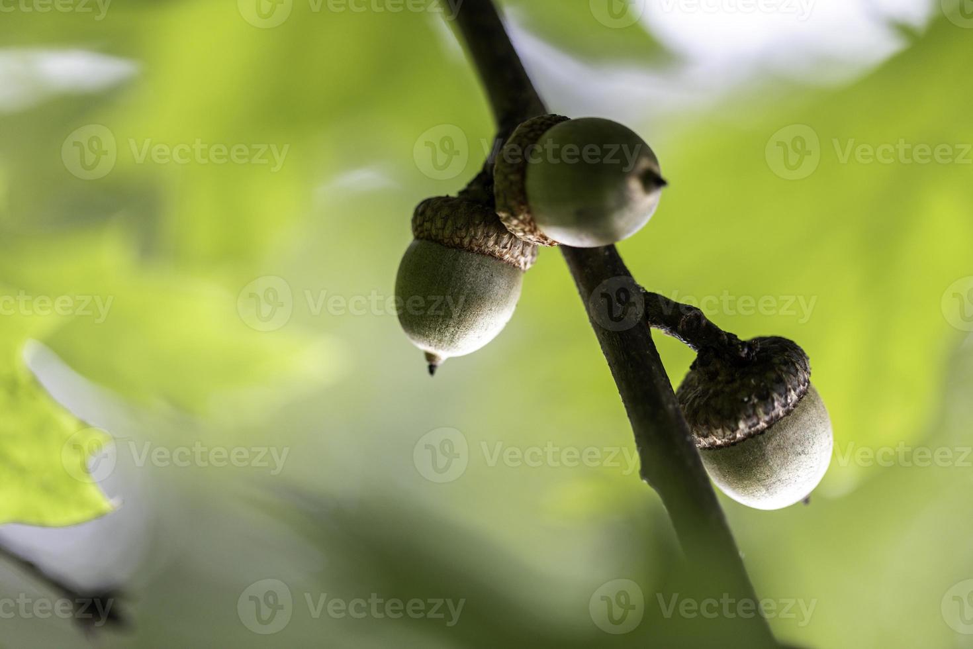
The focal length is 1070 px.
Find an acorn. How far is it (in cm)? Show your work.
Location: (459, 278)
Endpoints: (434, 371), (475, 202)
Size in pixels = sqrt((475 - 434)^2 + (371 - 202)^2) = 174 px
True size: about 1.9 cm
Distance from the camera = focal length * true size / size in pixels = 1070 * 1.9 / 174 = 11.7 cm
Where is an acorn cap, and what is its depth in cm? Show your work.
Location: (742, 390)
Endpoints: (686, 420), (807, 357)
Size in pixels = sqrt((807 - 686)^2 + (420 - 357)^2) = 136 px
True size: about 1.5 cm
Distance from the camera = focal length * true size / size in pixels = 1070 * 1.5 / 136 = 11.8 cm
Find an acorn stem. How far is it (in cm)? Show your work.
Location: (690, 326)
Endpoints: (643, 300), (748, 355)
Size in pixels = sqrt((748 - 643)^2 + (355 - 300)^2) = 119 px
True size: about 1.3 cm
Distance from the camera = focal length * true size / size in pixels = 1070 * 1.3 / 119 = 11.7 cm
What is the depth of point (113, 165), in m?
0.163
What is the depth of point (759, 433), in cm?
11.7
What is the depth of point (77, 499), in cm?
12.8
